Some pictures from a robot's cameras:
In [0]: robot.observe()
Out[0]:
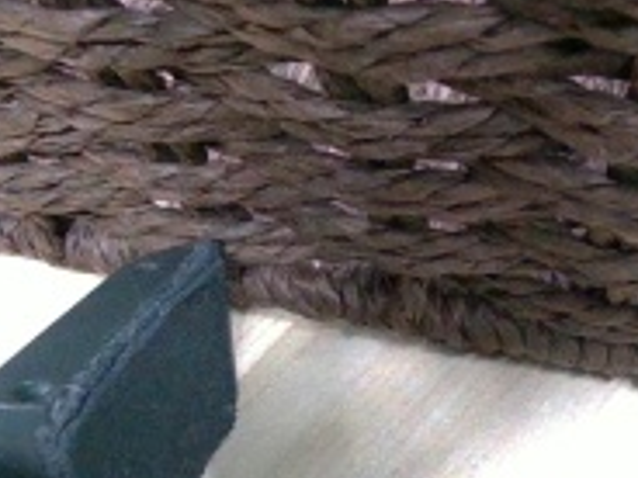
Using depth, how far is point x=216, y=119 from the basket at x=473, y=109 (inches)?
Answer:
1
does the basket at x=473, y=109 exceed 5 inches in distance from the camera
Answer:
No.
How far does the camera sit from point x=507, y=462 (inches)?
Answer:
4
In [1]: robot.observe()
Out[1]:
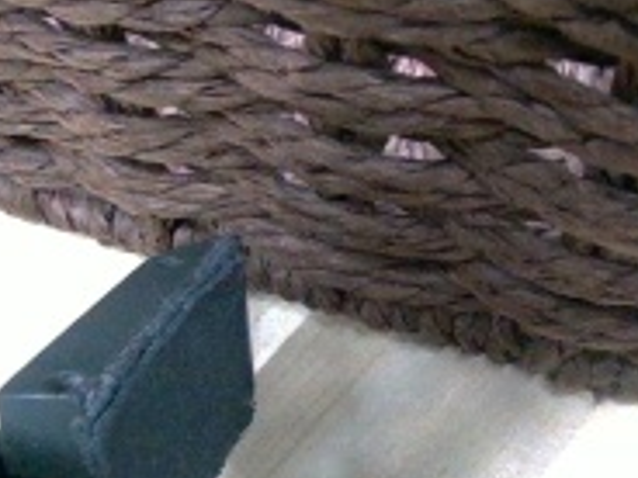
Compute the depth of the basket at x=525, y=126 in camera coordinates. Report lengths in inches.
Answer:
3
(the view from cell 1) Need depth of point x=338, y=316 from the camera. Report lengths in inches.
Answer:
5
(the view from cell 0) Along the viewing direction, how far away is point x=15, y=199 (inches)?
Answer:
4
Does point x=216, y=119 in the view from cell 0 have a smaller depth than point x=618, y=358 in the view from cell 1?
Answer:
Yes.
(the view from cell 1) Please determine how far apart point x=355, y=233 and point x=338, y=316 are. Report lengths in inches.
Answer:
1
